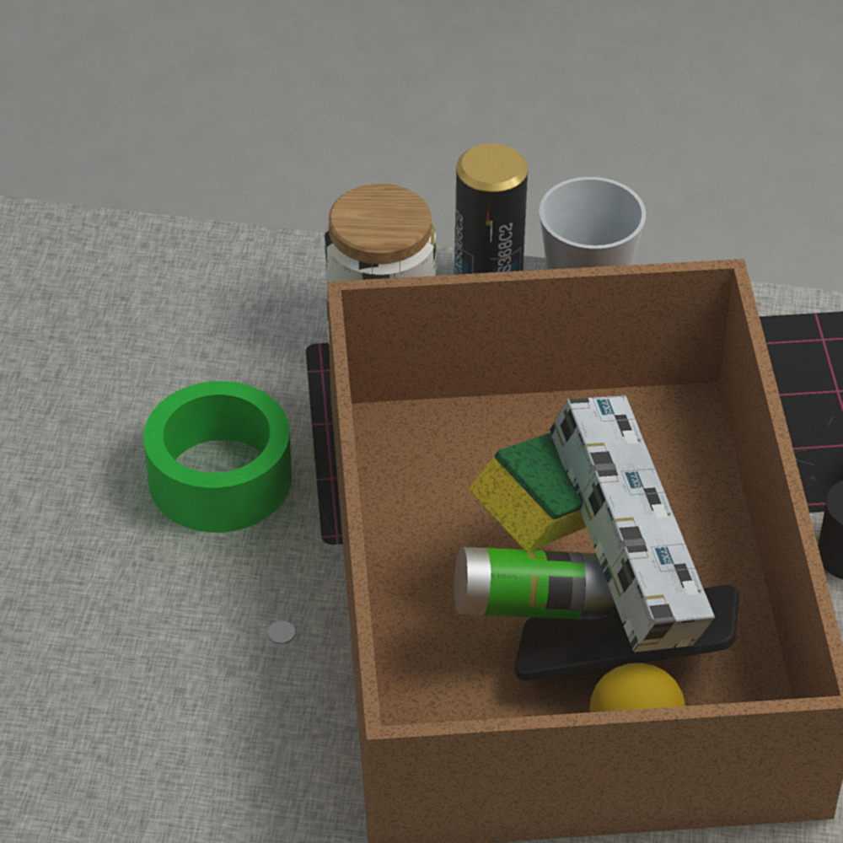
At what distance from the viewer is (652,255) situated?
2982mm

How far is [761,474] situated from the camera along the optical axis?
1.721 m

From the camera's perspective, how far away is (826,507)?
1.712 meters

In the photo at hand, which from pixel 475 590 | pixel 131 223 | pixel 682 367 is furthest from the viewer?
pixel 131 223

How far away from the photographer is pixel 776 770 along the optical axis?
1553mm

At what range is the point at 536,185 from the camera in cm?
306.8

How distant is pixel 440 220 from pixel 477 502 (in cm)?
128.0

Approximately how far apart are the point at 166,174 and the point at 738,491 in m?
1.445

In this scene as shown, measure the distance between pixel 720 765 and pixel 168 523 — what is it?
1.483 ft

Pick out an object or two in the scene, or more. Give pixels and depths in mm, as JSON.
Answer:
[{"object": "bottle", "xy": [531, 584], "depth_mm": 1615}, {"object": "cup", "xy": [591, 223], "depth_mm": 1918}]

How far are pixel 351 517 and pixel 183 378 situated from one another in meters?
0.301

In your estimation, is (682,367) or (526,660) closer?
(526,660)

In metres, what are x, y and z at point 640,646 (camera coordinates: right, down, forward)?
(0.139, 0.143, 1.582)

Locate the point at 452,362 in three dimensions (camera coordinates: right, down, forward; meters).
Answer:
(0.023, -0.043, 1.823)

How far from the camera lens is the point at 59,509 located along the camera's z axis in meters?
1.776

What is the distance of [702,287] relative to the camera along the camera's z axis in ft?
5.868

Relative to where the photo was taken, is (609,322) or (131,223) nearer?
(609,322)

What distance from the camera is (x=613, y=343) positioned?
5.979 ft
